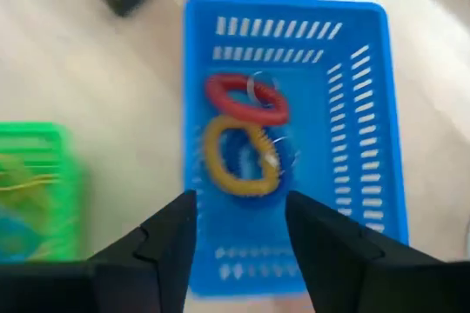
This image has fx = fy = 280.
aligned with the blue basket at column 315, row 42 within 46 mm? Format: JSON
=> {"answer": false}
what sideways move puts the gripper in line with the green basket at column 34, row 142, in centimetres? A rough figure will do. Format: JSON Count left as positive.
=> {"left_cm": 11}
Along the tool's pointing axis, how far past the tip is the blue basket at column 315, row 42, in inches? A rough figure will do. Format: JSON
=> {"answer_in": 4}
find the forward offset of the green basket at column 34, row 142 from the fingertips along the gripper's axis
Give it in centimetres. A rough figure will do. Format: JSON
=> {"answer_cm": 4}
